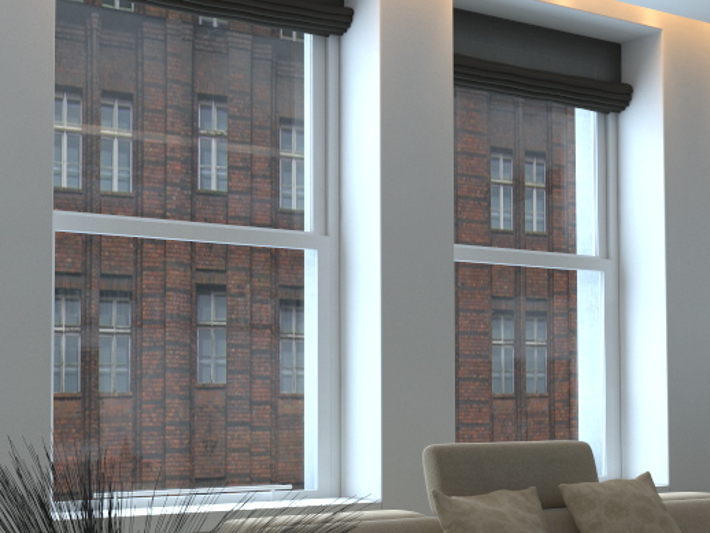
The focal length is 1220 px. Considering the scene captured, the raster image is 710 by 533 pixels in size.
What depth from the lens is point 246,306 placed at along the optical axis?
5.23 m

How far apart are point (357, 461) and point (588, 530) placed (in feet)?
3.95

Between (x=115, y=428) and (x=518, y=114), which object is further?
(x=518, y=114)

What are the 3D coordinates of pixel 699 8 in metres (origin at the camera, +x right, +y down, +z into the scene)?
(1.67, -1.24, 5.98)

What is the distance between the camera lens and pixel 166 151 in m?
5.14

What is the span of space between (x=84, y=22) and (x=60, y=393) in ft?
4.95

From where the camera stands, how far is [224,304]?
5174mm

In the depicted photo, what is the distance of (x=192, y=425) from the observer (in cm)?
504

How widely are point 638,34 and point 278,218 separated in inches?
89.9

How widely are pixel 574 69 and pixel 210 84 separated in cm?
207

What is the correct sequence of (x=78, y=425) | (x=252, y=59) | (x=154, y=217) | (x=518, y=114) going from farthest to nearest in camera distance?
(x=518, y=114), (x=252, y=59), (x=154, y=217), (x=78, y=425)

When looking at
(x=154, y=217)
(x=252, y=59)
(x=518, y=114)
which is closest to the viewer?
(x=154, y=217)

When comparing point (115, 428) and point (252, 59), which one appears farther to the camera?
point (252, 59)

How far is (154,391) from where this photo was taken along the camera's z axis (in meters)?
4.96

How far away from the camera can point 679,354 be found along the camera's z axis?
618 cm

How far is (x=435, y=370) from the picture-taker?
5332 mm

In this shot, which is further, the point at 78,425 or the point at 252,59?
the point at 252,59

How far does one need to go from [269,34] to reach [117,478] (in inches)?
81.3

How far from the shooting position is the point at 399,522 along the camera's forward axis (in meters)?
4.19

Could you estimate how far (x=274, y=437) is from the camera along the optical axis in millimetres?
5245

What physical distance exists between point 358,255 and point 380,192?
0.31m

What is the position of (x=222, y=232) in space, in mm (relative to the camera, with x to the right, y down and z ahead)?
(-564, -144, 5197)

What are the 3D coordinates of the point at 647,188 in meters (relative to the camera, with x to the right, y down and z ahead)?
(1.51, -0.40, 6.33)
